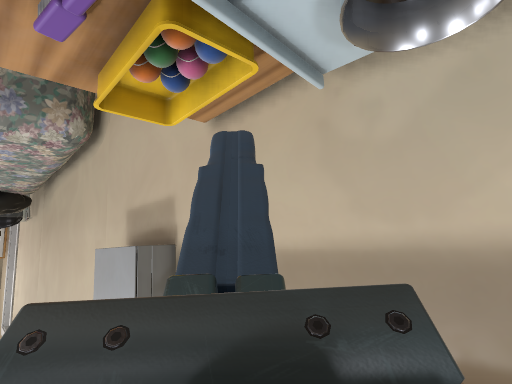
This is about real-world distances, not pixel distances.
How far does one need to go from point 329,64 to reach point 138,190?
0.843 m

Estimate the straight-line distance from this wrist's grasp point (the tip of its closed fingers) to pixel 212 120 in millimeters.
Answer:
629

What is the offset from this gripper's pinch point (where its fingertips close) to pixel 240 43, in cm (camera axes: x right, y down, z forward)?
(-0.9, -17.3, 24.3)

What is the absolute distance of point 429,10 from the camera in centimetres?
31.3

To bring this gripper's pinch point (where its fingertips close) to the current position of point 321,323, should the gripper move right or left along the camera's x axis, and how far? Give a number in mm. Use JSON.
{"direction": "right", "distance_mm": 24}

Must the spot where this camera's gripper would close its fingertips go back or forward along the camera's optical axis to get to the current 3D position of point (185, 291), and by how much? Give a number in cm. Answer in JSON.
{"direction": "back", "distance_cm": 9.3}

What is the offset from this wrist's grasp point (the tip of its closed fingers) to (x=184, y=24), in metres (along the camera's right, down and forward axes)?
(-0.070, -0.166, 0.184)

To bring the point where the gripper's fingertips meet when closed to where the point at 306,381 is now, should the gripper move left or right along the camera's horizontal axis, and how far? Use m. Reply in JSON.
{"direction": "right", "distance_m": 0.020}

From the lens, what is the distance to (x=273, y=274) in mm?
78

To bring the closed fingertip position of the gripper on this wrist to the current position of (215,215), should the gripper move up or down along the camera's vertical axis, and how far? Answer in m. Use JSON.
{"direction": "down", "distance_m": 0.033}

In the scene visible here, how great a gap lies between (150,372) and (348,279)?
1.480 ft

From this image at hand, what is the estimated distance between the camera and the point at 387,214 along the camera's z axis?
0.426m

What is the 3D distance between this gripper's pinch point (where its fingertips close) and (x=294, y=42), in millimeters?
283

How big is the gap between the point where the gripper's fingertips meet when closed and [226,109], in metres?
0.548

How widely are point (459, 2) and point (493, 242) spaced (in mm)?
251

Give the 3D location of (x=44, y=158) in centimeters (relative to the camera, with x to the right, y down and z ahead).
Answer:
(-103.7, -16.4, 150.0)

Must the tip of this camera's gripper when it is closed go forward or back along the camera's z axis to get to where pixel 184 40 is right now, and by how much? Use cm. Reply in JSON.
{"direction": "forward", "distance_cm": 21.2}

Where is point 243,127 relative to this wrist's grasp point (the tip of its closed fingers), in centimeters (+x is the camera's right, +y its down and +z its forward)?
(-1.5, -11.7, 50.9)

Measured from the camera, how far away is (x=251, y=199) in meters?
0.108

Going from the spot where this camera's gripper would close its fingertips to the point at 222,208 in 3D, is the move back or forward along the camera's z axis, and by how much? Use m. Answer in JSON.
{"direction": "back", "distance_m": 0.061}
